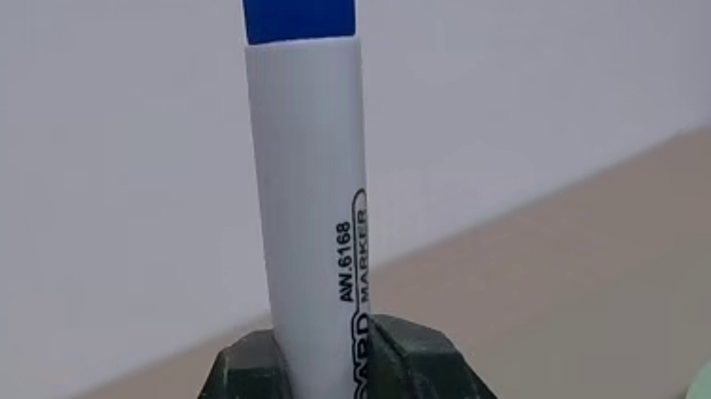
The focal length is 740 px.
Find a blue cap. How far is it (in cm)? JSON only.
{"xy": [301, 8], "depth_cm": 8.4}
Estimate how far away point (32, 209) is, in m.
0.559
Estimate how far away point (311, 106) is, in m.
0.087
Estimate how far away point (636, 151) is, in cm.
77.0
